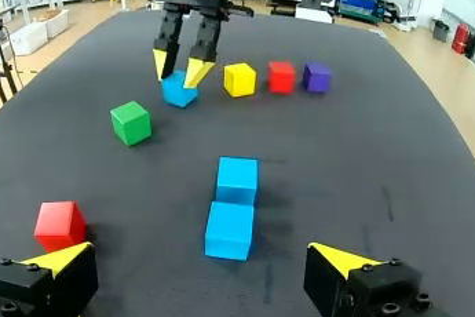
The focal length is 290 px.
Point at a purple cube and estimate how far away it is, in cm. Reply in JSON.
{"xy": [315, 76], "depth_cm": 35.9}
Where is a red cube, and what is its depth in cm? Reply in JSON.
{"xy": [281, 76], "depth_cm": 35.6}
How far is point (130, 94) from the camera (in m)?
0.37
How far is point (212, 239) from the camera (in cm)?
18.4
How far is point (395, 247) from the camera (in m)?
0.20
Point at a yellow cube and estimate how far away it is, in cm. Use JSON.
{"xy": [240, 79], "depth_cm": 35.0}
